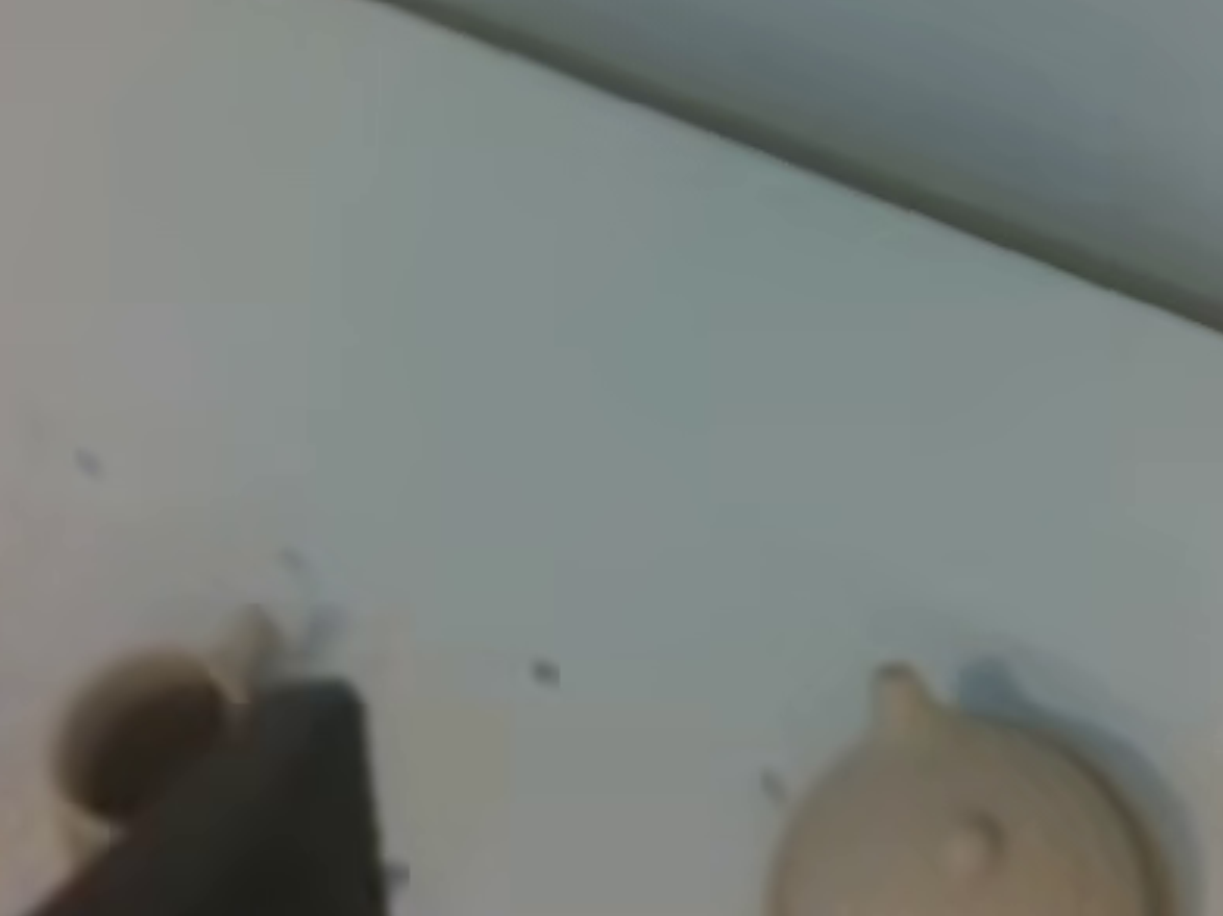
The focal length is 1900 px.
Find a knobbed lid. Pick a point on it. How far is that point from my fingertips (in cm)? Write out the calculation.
Where the fingertips would meet: at (756, 730), depth: about 12.0 cm
Knobbed lid: at (964, 864), depth: about 49.4 cm
Forward = object depth - fingertip depth = 49.4 - 12.0 = 37.4 cm
Right of the fingertips: about 6.1 cm
Down from the fingertips: about 12.7 cm
Total distance = sqrt(forward^2 + right^2 + down^2) = sqrt(37.4^2 + 6.1^2 + 12.7^2) = 40.0 cm
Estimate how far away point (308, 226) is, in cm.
64.3
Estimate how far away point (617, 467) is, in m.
0.587
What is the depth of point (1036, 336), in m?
0.597
